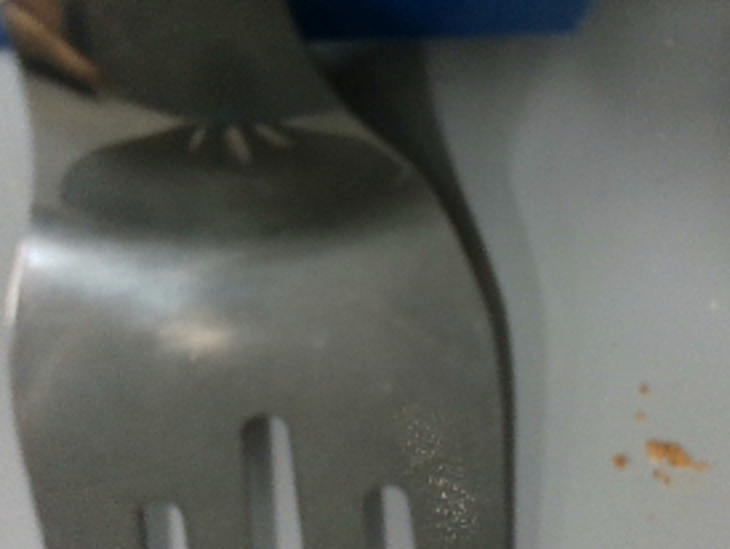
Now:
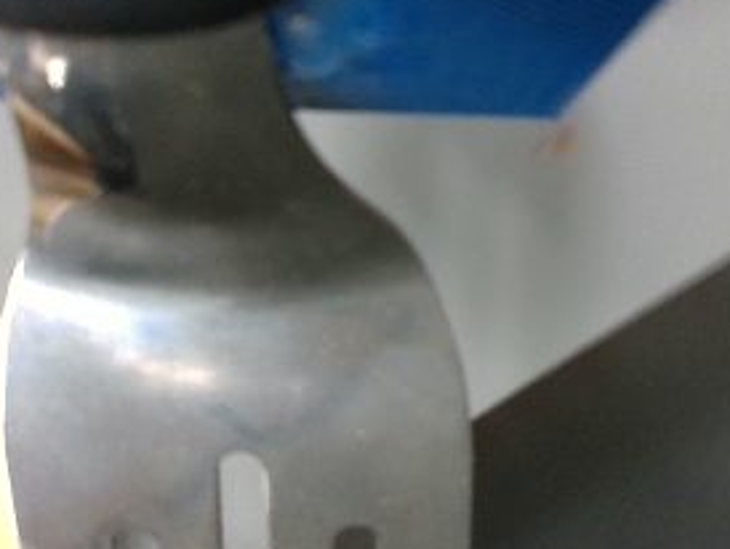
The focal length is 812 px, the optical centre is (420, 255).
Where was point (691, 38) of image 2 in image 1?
out of view
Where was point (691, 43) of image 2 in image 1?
out of view
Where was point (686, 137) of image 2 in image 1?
out of view
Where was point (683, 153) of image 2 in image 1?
out of view
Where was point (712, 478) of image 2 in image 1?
out of view
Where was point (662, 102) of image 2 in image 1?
out of view
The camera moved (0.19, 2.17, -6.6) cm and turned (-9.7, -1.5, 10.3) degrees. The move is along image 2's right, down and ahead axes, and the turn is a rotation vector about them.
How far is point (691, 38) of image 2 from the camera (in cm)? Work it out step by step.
In image 1: out of view, so can't triangulate
Depth ≈ 13.7 cm
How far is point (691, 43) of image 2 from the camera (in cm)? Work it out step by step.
In image 1: out of view, so can't triangulate
Depth ≈ 13.7 cm
